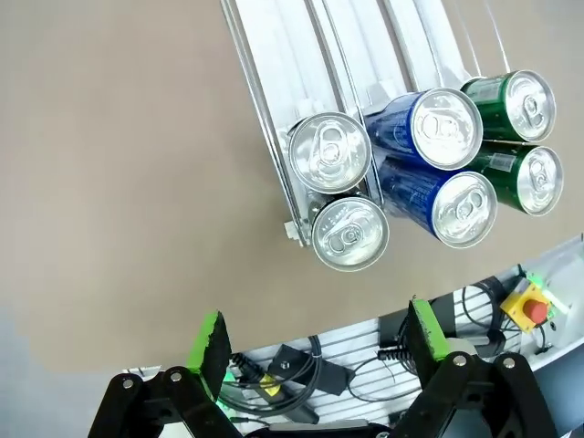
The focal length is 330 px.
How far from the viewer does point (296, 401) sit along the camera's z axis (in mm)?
557

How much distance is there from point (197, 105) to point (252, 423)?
561 mm

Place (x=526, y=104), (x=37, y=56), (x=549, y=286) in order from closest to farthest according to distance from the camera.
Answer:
(x=526, y=104) → (x=37, y=56) → (x=549, y=286)

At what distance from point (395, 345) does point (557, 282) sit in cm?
36.1

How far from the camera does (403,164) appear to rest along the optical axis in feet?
0.871

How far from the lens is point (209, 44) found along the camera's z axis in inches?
11.31

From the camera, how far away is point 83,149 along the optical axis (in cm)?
31.1

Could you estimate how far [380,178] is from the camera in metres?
0.308

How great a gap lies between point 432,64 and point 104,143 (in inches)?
14.29

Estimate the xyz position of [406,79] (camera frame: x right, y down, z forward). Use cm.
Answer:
(11.1, -15.8, 29.9)

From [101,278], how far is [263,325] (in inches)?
8.27

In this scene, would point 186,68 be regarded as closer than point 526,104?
No

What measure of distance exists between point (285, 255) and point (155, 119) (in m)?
0.201

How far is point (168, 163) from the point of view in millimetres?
322

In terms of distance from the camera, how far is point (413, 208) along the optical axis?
9.00 inches

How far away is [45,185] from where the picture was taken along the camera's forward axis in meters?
0.320

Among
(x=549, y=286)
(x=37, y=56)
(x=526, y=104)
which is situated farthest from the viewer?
(x=549, y=286)

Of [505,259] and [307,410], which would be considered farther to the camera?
[307,410]

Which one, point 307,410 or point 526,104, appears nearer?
point 526,104

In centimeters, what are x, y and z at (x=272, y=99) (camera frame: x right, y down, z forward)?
(-2.5, -13.2, 30.2)

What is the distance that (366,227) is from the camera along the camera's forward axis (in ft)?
0.705

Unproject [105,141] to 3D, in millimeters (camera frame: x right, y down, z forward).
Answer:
(-212, -102, 311)

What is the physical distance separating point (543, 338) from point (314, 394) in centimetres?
49.4
